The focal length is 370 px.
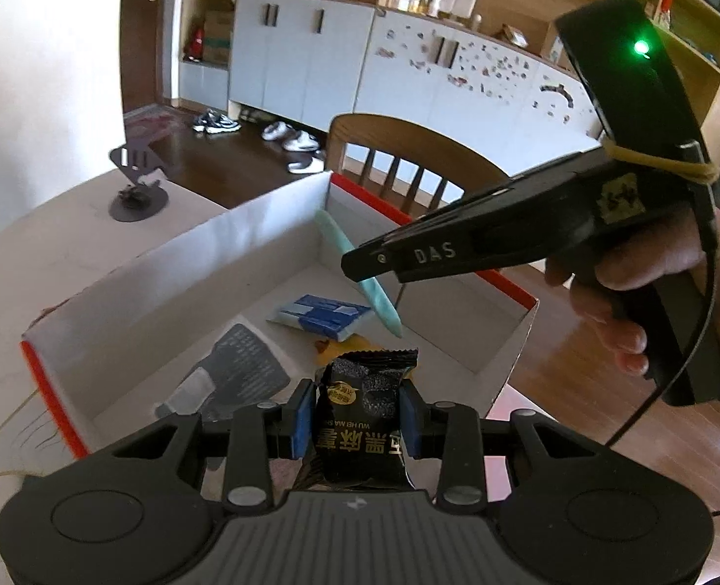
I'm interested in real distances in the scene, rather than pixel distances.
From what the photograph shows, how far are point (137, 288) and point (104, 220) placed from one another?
258mm

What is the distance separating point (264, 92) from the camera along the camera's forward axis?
2066 mm

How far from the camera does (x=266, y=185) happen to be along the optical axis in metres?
1.887

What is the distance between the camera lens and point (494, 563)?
0.041 m

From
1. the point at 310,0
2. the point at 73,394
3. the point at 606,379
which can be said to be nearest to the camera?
the point at 73,394

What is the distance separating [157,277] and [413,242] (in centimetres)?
18.2

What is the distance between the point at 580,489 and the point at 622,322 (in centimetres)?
11.0

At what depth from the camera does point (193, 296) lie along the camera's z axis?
263mm

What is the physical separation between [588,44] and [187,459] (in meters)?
0.158

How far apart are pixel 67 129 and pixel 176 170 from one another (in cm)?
108.4

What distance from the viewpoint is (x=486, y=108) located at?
1.506 meters

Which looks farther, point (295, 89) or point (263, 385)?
point (295, 89)

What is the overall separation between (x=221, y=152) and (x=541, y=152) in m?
1.814

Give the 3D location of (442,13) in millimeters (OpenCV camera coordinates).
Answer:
(445, -1492, 1514)

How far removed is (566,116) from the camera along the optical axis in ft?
4.349

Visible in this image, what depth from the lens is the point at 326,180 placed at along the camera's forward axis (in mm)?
319

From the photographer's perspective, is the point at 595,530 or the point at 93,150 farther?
the point at 93,150

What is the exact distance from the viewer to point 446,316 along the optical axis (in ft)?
1.044

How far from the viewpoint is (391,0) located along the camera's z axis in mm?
1440

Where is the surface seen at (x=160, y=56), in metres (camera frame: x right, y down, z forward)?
(-1.571, -1.893, 2.162)

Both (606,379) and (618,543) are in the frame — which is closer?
(618,543)

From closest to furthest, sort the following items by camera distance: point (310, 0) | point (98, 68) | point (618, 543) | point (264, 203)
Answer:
1. point (618, 543)
2. point (264, 203)
3. point (98, 68)
4. point (310, 0)

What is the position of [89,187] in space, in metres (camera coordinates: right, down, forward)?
(-0.394, -0.155, 0.414)
